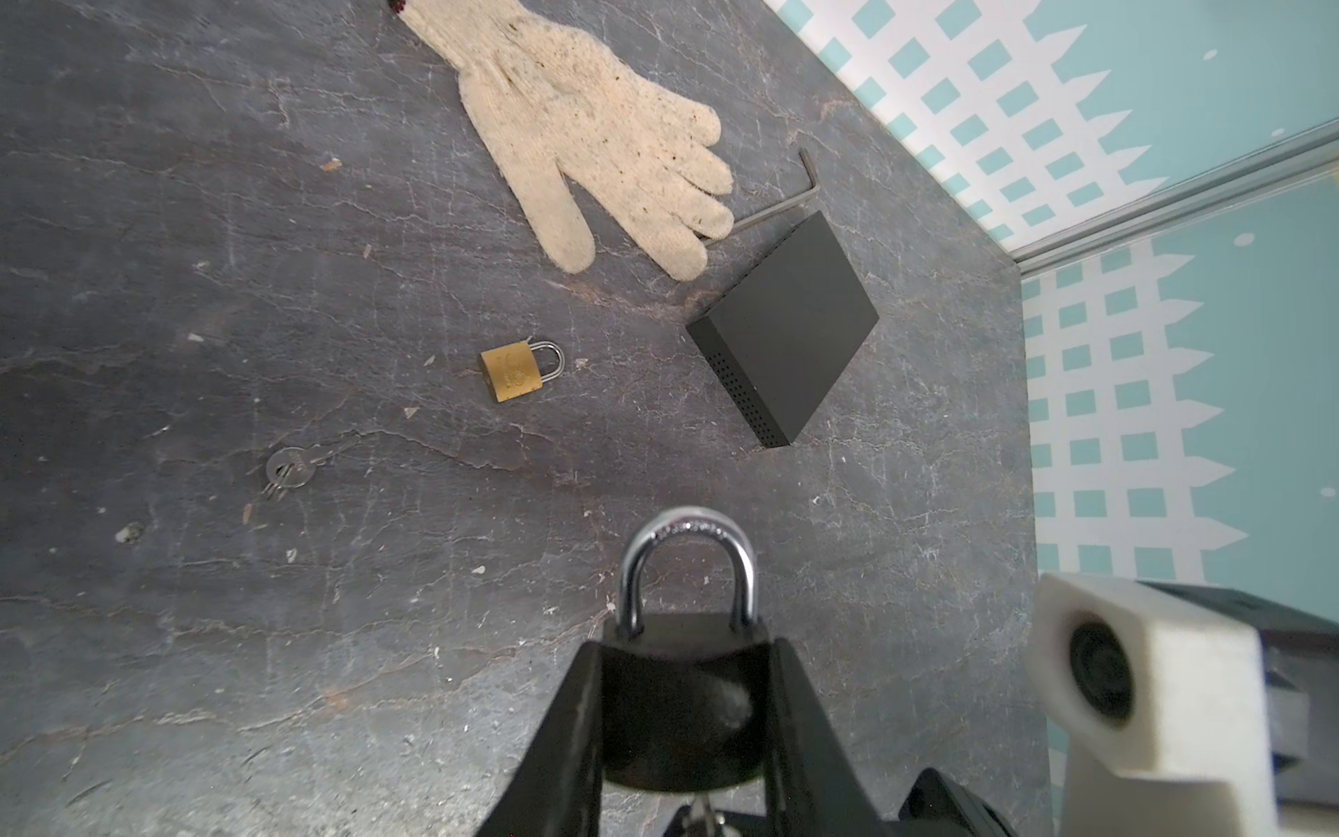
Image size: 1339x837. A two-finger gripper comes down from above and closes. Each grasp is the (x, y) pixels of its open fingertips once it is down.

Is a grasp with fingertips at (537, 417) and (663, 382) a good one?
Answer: No

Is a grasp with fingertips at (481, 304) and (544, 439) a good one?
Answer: Yes

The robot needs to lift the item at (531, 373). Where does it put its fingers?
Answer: [[508, 325], [540, 412]]

